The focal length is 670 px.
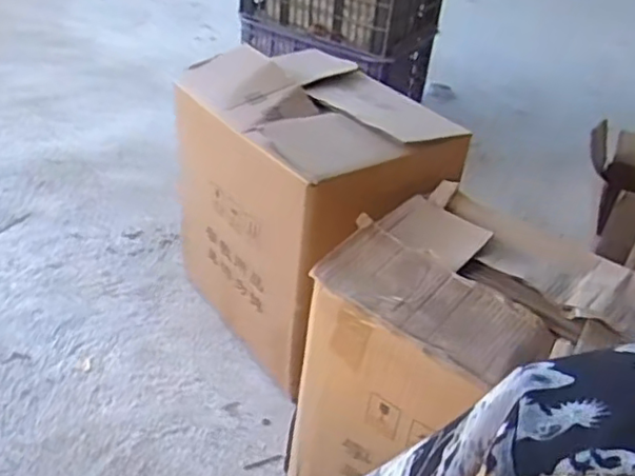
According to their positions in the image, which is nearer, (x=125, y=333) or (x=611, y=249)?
(x=125, y=333)

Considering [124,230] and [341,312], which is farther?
[124,230]

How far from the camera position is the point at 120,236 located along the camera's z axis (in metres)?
1.440

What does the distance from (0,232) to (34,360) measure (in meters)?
0.399

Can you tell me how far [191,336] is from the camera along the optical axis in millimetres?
1224

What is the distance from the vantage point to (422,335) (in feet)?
2.439

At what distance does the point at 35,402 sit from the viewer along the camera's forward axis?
107.1cm

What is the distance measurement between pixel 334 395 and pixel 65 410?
490mm

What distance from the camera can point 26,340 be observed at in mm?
1161

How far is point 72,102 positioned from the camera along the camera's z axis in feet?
6.349

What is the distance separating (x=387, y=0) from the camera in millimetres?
1613

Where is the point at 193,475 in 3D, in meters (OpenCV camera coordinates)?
(-0.187, 0.357, 0.998)

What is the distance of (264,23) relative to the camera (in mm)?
1773

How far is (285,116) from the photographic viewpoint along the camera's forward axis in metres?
1.036

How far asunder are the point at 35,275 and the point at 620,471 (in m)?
1.327

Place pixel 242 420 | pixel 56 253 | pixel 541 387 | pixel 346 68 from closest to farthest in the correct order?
1. pixel 541 387
2. pixel 242 420
3. pixel 346 68
4. pixel 56 253

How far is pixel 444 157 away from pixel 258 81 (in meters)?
0.320

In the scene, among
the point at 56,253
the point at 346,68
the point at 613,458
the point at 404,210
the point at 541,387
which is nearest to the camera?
the point at 613,458

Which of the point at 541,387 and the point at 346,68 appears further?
the point at 346,68

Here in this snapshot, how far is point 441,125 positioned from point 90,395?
0.727 m

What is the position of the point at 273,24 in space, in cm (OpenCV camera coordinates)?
(-11.6, -55.9, 175.3)

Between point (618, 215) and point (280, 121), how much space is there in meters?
0.800

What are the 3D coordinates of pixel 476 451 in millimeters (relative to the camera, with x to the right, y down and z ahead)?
(37, 50, 160)
